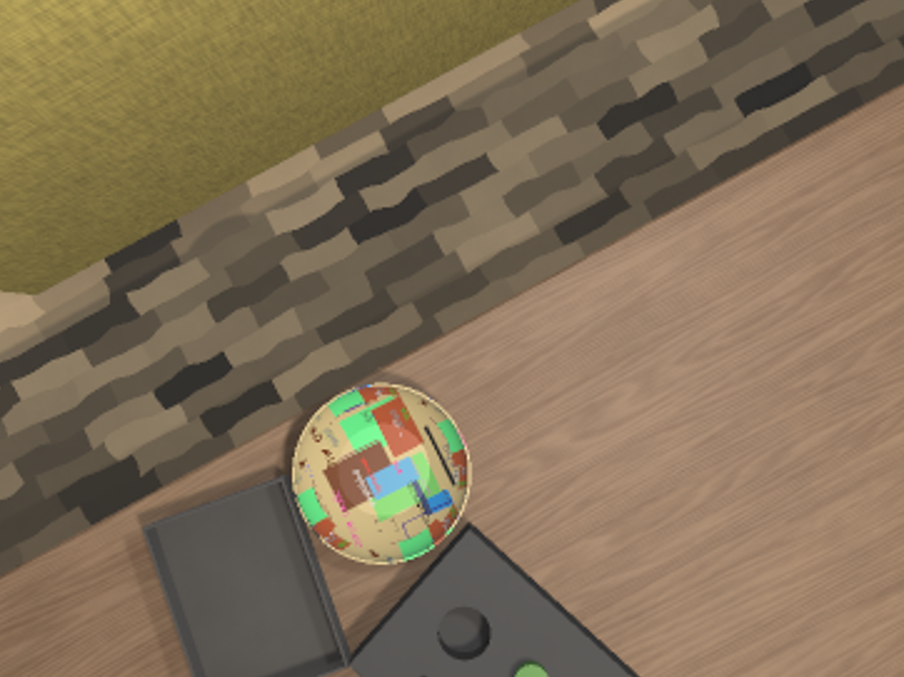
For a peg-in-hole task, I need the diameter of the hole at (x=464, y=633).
0.036 m

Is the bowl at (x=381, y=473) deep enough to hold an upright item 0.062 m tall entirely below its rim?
no

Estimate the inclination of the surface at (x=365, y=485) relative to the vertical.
90°

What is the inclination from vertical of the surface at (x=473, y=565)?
90°

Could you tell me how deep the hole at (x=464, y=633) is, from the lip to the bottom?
0.030 m

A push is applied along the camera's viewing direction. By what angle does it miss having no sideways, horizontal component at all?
1°

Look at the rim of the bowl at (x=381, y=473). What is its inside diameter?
0.121 m

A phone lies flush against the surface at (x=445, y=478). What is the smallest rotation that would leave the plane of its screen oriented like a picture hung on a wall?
49°

